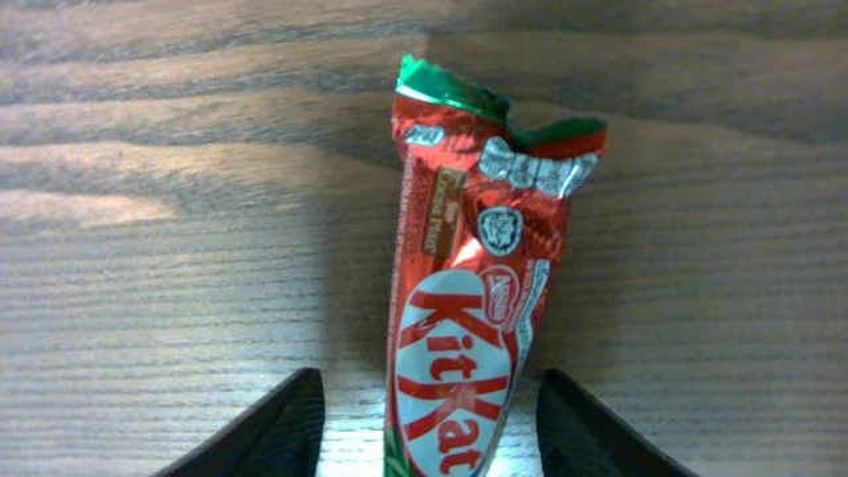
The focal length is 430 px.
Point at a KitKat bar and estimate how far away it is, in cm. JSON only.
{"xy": [493, 178], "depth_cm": 7.2}
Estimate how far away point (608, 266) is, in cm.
9.5
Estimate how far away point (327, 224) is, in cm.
10.1
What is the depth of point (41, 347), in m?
0.116
